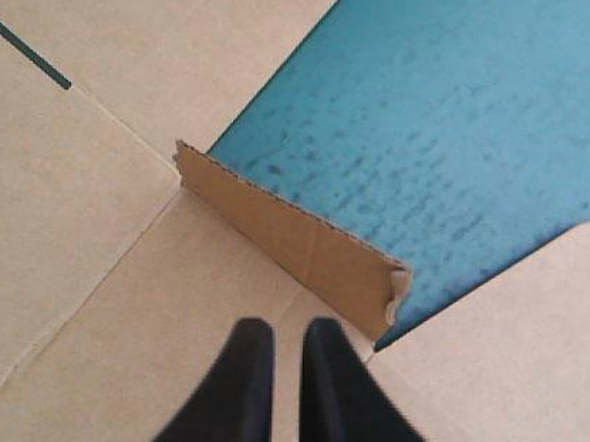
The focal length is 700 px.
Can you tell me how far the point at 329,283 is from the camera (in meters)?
0.243

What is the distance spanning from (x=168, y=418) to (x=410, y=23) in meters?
0.184

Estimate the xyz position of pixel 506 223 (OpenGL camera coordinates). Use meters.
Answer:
(0.083, -0.001, -0.280)

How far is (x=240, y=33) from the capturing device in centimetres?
28.6

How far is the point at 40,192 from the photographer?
0.283m

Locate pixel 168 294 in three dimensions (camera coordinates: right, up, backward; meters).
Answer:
(-0.050, -0.029, -0.279)

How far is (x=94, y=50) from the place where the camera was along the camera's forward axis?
287 millimetres

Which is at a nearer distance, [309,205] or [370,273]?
[370,273]

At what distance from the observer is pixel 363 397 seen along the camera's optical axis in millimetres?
94

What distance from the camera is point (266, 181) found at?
0.282 metres

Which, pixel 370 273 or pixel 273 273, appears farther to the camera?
pixel 273 273

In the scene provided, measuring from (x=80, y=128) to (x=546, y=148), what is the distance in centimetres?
18.8

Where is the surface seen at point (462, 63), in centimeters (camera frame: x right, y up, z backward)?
(6.8, 6.4, -28.5)

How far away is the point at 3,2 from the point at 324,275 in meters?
0.179

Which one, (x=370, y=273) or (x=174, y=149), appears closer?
(x=370, y=273)

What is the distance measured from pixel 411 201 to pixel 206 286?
8.8 centimetres

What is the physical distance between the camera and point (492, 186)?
0.281 meters

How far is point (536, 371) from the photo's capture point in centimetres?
27.5

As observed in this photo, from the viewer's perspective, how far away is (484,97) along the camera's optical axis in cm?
28.3

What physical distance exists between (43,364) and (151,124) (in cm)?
10.4

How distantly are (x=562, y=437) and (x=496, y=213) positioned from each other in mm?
87
